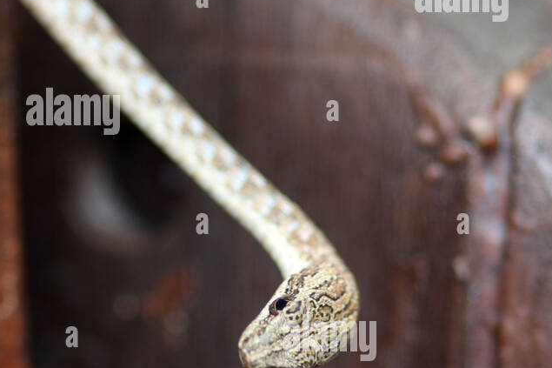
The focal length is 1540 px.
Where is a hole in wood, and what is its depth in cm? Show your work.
Location: (125, 191)
Edges: (108, 248), (143, 134)
Span in the image = sqrt((143 - 108)**2 + (248 - 134)**2) = 119 px
True span ~ 1.6 cm
Distance from the camera = focal length * true span / span in the image = 1540 * 1.6 / 119 = 20.7 cm
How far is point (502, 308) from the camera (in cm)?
17.9
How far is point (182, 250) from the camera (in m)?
0.20
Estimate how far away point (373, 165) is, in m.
0.19
